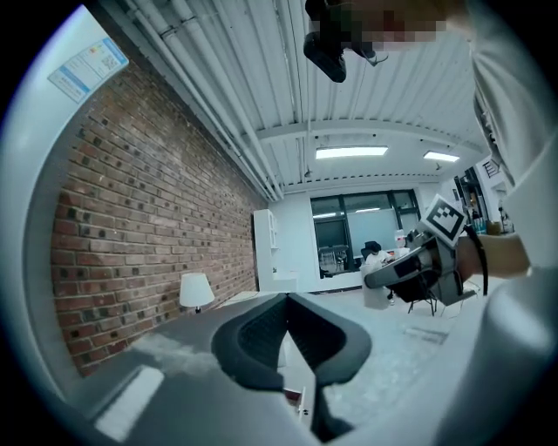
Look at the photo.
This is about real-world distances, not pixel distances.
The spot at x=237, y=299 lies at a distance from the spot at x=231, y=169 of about 1.62 m.
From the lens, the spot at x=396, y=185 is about 2.97 m away.
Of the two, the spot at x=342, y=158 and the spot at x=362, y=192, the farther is the spot at x=362, y=192.
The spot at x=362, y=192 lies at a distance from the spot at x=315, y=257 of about 2.32 m.
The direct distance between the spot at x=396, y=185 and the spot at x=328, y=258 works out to 2.89 m.
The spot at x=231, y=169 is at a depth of 1.67 m.
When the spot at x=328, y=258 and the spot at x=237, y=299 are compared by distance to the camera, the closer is the spot at x=237, y=299.
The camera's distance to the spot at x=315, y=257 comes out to 2.97 m.
